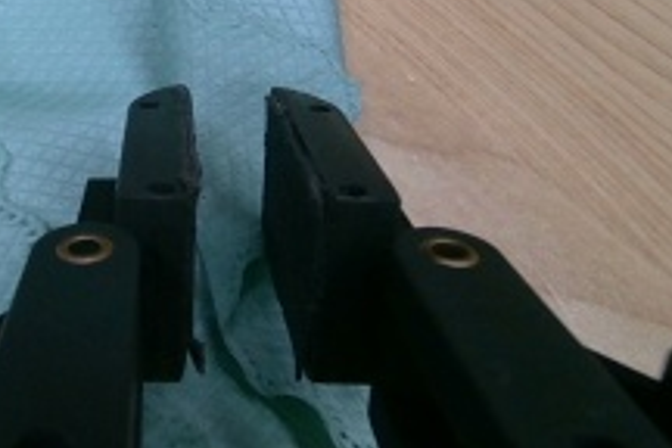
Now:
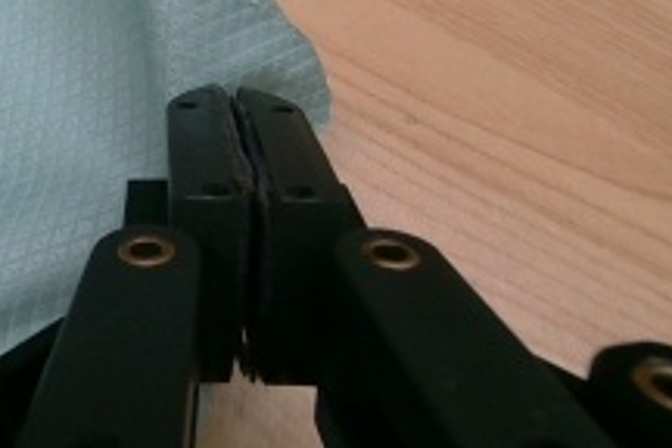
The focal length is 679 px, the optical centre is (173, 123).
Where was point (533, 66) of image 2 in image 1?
out of view
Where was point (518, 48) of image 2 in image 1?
out of view
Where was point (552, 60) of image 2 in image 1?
out of view
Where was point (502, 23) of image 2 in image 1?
out of view
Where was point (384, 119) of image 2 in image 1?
out of view
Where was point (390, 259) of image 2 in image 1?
on the gripper
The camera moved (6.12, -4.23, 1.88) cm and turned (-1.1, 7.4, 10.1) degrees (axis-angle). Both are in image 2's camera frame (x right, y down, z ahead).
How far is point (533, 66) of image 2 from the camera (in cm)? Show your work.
Same point in image 1: out of view, so can't triangulate
Estimated depth ≈ 15.2 cm
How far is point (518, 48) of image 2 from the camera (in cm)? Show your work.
Same point in image 1: out of view, so can't triangulate
Estimated depth ≈ 15.4 cm
